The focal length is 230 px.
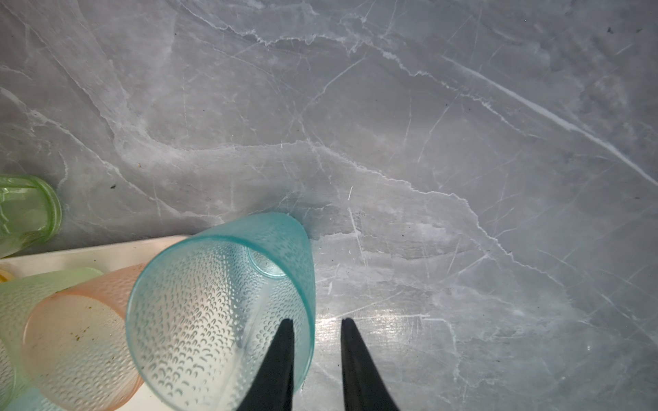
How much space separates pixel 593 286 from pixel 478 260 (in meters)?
0.103

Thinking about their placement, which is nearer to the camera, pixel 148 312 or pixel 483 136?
pixel 148 312

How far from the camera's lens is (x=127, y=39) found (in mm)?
194

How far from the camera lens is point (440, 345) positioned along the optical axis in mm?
215

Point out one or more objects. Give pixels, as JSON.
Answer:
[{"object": "teal glass", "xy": [213, 302]}]

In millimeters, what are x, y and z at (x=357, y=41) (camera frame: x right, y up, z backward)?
(30, 121, -189)

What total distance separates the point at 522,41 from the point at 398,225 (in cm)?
17.1

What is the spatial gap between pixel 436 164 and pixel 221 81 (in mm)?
194

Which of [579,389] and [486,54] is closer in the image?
[486,54]

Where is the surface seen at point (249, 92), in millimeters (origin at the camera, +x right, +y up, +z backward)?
(-61, 84, -196)

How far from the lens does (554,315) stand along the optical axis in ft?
0.685

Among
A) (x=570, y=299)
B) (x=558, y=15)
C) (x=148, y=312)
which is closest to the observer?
(x=148, y=312)

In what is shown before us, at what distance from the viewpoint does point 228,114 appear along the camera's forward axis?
7.81 inches

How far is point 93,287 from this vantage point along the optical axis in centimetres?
13.2

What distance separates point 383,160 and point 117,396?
233 mm

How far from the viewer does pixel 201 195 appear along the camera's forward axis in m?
0.207

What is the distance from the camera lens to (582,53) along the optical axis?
18.5 centimetres

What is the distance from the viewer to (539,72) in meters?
0.188
